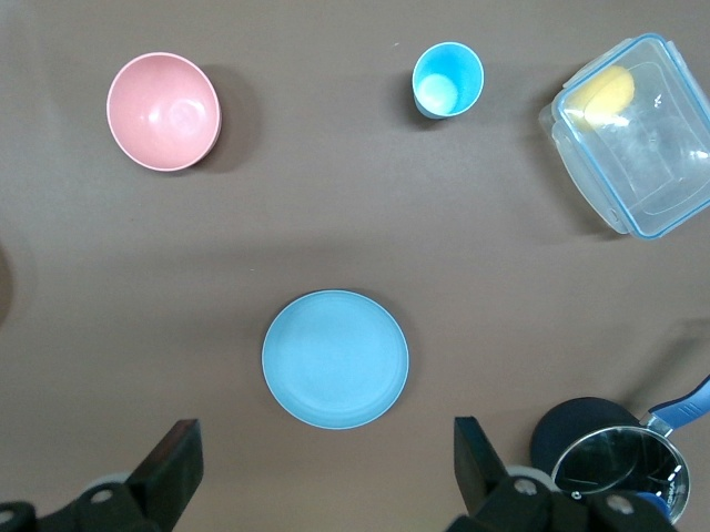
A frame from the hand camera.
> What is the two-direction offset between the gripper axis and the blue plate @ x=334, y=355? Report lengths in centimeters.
left 2 cm, down 11 cm
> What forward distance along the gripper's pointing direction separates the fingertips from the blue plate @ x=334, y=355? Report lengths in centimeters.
43 cm
